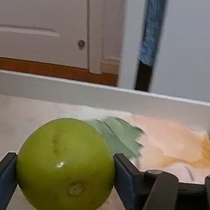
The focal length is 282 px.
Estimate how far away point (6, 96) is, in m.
0.25
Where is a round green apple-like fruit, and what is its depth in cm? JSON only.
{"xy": [65, 166], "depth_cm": 11.2}
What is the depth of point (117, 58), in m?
1.27
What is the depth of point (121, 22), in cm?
112.2
